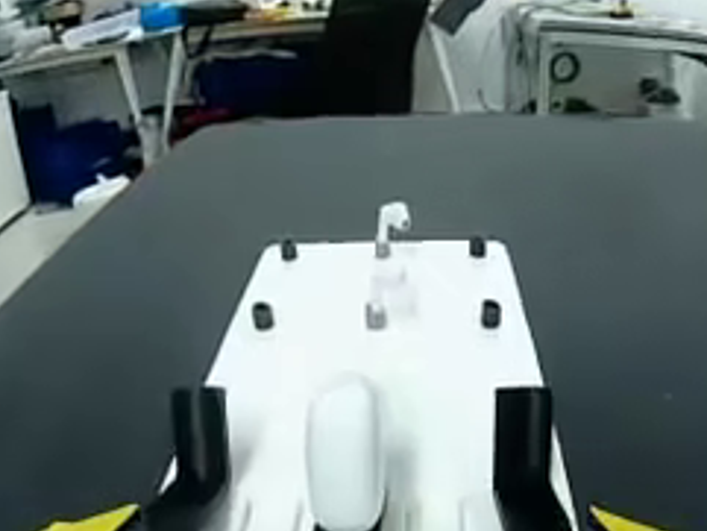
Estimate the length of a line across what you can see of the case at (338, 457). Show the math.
Real span ~ 2.3 cm
Opposite edges: (306, 457), (382, 457)
Apparent span = 382 - 306 = 76 px
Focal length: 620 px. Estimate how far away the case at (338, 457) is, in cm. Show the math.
Depth = focal length * real span / apparent span = 620 * 2.3 / 76 = 18.8 cm
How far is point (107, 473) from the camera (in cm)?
24.7
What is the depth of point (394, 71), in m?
2.12
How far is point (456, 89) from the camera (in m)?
2.96
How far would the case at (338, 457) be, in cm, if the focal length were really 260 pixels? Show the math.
Depth = focal length * real span / apparent span = 260 * 2.3 / 76 = 7.9 cm
